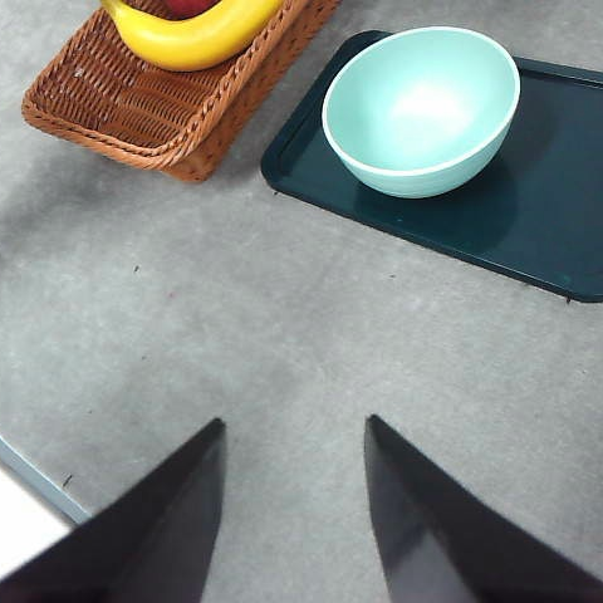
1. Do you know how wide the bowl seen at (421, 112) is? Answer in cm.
12.2 cm
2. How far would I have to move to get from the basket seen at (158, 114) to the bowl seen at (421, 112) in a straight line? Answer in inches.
9.2 in
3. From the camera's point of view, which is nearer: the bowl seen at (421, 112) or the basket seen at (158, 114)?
the bowl
